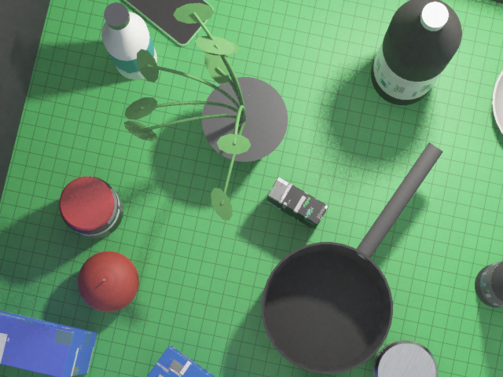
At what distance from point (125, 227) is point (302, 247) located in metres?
0.262

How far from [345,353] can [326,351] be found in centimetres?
2.6

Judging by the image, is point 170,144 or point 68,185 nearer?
point 68,185

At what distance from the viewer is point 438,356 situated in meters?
1.608

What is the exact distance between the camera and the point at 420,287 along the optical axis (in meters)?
1.620

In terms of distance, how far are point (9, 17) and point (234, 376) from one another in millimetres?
562

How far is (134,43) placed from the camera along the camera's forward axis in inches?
59.17

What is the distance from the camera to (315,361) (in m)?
1.604

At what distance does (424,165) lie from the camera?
1519mm

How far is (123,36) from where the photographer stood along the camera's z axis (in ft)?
4.849

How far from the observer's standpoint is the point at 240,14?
166.9cm

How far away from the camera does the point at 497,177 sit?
64.49 inches

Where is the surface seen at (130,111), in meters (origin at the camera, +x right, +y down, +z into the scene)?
(-0.140, -0.089, 1.369)

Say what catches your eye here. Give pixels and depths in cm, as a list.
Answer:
- box (296, 203): 155.2 cm
- bottle (415, 50): 140.1 cm

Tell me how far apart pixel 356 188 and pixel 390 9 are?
0.849 ft

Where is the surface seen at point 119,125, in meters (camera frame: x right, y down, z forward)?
(-0.185, -0.088, 1.650)

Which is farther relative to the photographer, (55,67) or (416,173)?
(55,67)
